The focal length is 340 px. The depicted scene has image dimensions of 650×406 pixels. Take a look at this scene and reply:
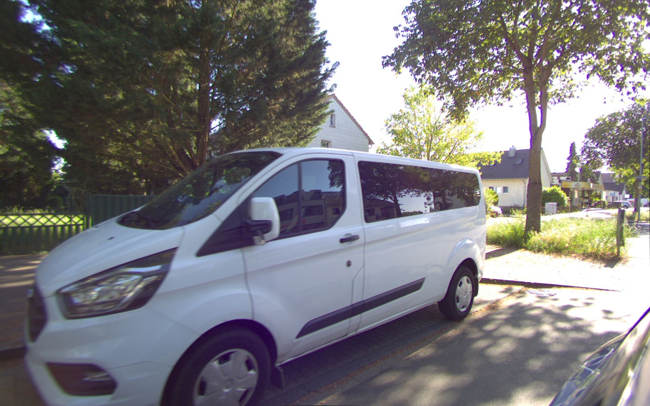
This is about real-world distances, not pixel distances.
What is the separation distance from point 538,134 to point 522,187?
2881 centimetres

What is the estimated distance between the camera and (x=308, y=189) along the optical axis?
8.75 ft

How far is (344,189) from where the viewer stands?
2.97 m

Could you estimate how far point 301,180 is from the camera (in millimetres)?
2724

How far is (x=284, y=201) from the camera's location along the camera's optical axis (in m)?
2.56

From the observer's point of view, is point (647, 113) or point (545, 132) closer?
point (545, 132)

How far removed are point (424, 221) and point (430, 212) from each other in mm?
158

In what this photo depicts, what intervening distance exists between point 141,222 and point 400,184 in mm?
2380

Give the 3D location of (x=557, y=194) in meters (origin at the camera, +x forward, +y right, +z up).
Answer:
(34.77, 24.46, 0.46)

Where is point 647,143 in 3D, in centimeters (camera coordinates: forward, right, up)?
(2961, 2879, 468)

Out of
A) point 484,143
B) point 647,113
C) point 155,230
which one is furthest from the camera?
point 647,113

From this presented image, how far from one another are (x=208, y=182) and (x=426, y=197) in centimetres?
224

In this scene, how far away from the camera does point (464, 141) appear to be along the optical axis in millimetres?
24440

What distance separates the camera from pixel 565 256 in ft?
27.4

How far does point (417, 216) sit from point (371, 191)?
28.4 inches

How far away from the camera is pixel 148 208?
291cm

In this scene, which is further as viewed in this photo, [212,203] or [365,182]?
[365,182]

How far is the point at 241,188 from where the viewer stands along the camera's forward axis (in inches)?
93.6

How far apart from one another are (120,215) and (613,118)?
133ft

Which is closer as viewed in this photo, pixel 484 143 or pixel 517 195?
pixel 484 143

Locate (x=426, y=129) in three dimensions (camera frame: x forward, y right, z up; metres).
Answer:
(25.83, 8.12, 5.16)

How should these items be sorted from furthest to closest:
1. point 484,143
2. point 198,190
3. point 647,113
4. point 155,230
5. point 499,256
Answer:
point 647,113 > point 484,143 > point 499,256 > point 198,190 > point 155,230

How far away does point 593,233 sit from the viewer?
931 cm
